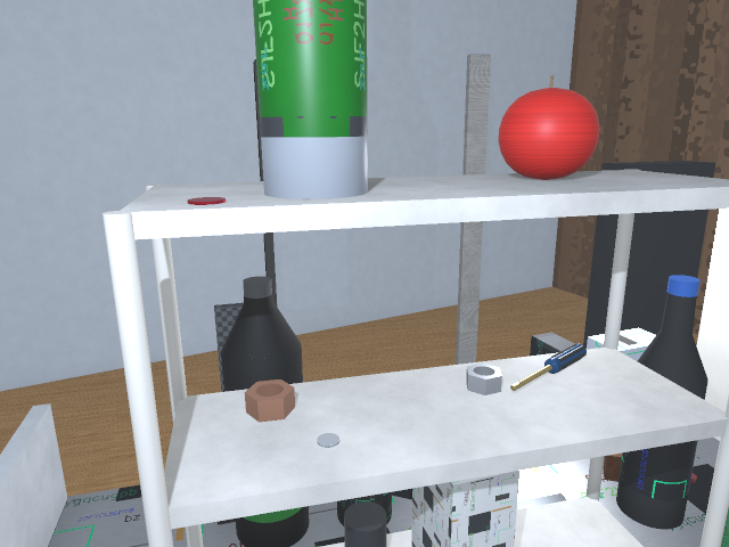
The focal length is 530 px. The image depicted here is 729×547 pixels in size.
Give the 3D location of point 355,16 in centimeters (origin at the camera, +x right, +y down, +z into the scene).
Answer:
(-0.5, -16.5, 34.3)

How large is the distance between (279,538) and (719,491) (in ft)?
1.471

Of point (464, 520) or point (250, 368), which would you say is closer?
point (464, 520)

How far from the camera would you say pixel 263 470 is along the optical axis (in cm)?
40.3

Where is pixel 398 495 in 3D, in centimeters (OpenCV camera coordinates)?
(4.4, 29.0, 69.9)

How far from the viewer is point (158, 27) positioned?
96.54 inches

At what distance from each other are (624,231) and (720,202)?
6.84 inches

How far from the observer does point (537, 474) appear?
74.2 centimetres

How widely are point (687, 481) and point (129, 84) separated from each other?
258.4cm

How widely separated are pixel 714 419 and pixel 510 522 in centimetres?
20.0

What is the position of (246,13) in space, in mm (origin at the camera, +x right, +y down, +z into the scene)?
(-576, -1272, 2609)

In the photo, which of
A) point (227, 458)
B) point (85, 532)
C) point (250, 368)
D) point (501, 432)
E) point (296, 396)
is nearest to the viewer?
point (227, 458)

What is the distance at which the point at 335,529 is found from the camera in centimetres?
64.5

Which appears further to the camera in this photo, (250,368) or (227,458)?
(250,368)

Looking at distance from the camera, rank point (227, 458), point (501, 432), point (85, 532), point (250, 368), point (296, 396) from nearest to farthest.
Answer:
point (227, 458) < point (501, 432) < point (296, 396) < point (250, 368) < point (85, 532)

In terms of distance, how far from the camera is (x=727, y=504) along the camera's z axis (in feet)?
1.584

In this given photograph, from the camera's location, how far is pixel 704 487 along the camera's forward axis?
713 millimetres

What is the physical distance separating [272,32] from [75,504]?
0.656 m

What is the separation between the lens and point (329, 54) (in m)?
0.336

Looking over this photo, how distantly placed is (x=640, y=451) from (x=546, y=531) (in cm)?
14.7

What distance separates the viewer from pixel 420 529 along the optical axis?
54.3 centimetres

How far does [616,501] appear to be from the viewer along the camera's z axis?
26.97 inches
